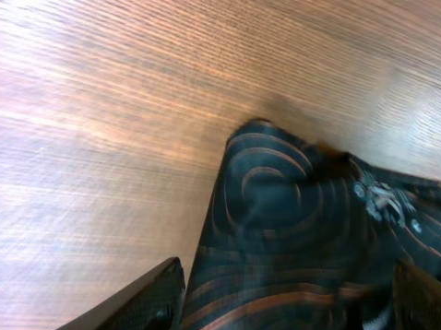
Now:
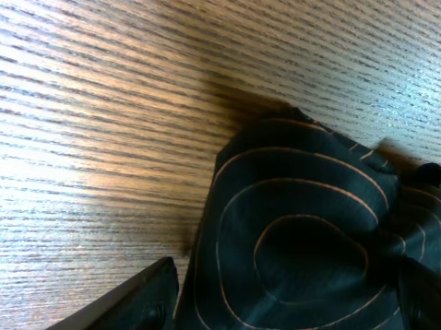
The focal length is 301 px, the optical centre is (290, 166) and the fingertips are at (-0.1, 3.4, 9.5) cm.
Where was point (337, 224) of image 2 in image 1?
[284, 173]
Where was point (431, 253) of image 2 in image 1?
[337, 193]
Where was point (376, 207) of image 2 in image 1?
[305, 167]
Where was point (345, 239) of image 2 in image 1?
[288, 181]
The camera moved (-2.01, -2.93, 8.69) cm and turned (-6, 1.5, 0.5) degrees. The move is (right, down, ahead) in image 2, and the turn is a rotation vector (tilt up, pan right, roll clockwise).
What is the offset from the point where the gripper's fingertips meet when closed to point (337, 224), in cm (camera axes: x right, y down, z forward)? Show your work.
Match in image 1: (284, 173)
Lens distortion: small
With the camera's turn undone = (284, 173) rotated by (6, -1.5, -0.5) degrees = (276, 142)
Shift in y = 142 − 224 = -82 px
Pixels from centre = 142 − 166 = -24 px
Depth = (focal length × move down − pixels from centre × move ahead) / shift = (301 × (-2.93) − (-24) × 8.69) / (-82) = (-881.93 − (-208.56)) / (-82) = -673.37 / (-82) = 8.2 cm
Right of the camera = (x − centre x) × depth / focal length = (337 − 290) × 8.2 / 301 = 1.3 cm
Down from the camera = (y − centre y) × depth / focal length = (224 − 166) × 8.2 / 301 = 1.6 cm
From the fingertips = (right, down, depth) − fingertips = (1.3, 1.6, 8.2) − (-0.1, 3.4, 9.5) = (1.4, -1.8, -1.3) cm
Is that point where the fingertips would close? no
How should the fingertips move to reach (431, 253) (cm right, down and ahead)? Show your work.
Match in image 1: (337, 193)
Lens distortion: small
With the camera's turn undone = (337, 193) rotated by (6, -1.5, -0.5) degrees = (329, 161)
Shift in x = 329 − 431 = -102 px
Pixels from centre = 329 − 290 = 39 px
Depth = (focal length × move right − pixels from centre × move ahead) / shift = (301 × (-2.01) − 39 × 8.69) / (-102) = (-605.01 − 338.91) / (-102) = -943.92 / (-102) = 9.3 cm
Right of the camera = (x − centre x) × depth / focal length = (431 − 290) × 9.3 / 301 = 4.4 cm
Down from the camera = (y − centre y) × depth / focal length = (253 − 166) × 9.3 / 301 = 2.7 cm
From the fingertips = (right, down, depth) − fingertips = (4.4, 2.7, 9.3) − (-0.1, 3.4, 9.5) = (4.5, -0.7, -0.2) cm
Is that point where the fingertips would close? maybe
